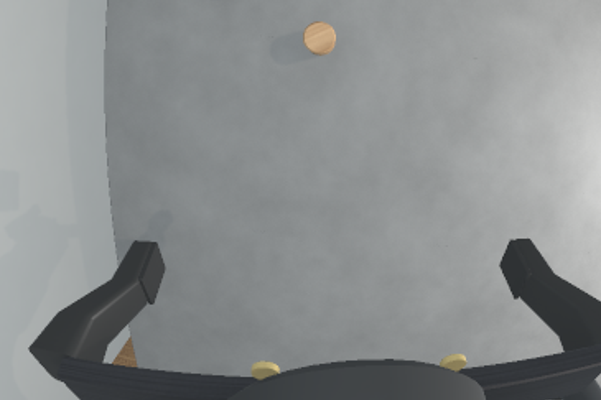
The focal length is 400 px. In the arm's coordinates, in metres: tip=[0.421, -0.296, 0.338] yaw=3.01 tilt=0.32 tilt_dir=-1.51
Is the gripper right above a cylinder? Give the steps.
Cylinder: at (320, 38)
Spot straight below the gripper: (333, 128)
Offset right in the picture ≈ -0.013 m
Offset up in the picture ≈ 0.080 m
Picture right, in the arm's axes = (cos(yaw), sin(yaw)) = (cos(3.01), sin(3.01)) = (-0.991, 0.131)
Picture up, in the arm's axes = (-sin(yaw), cos(yaw)) = (-0.131, -0.991)
Move = offset right × picture right + offset up × picture up = -0.013 × (-0.991, 0.131) + 0.080 × (-0.131, -0.991) = (0.002, -0.081) m
Target = tip + move = (0.421, -0.296) + (0.002, -0.081) = (0.423, -0.377) m
Length of the move = √(0.002² + (-0.081)²) = 0.081 m
Lined up (within 0.02 m)? 0.081 ≥ 0.02, so no
